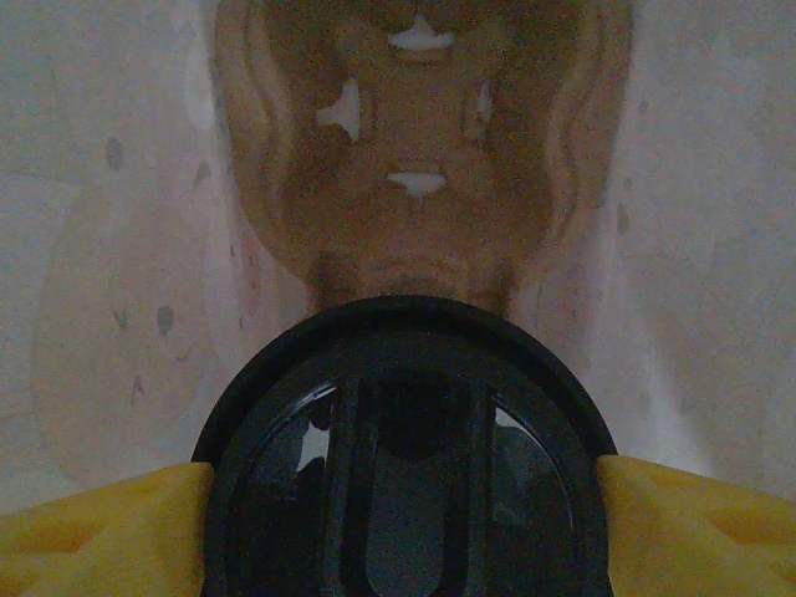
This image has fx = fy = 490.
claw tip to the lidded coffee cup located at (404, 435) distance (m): 0.012
